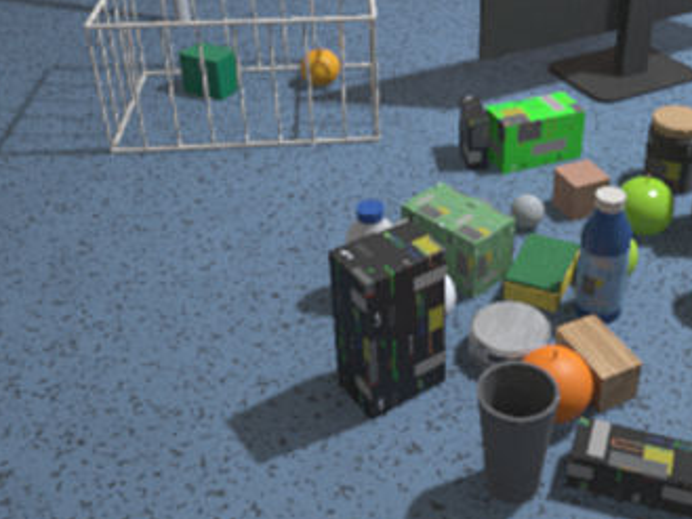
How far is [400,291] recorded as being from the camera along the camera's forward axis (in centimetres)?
81.5

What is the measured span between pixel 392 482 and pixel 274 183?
0.535 meters

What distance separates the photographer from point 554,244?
1039 mm

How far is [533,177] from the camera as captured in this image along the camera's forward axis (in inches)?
48.12

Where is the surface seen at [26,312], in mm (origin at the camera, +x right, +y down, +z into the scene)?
(-347, 55, 1053)

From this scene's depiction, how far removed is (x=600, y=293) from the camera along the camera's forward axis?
0.944 m

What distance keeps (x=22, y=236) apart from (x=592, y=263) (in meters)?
0.699

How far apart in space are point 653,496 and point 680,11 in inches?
38.53

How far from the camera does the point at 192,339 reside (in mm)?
997

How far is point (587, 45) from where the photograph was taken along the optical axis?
158.4 cm

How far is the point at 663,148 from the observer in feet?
3.711

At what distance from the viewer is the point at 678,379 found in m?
0.896

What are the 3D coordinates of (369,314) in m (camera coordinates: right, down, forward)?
(0.021, 0.048, 0.807)
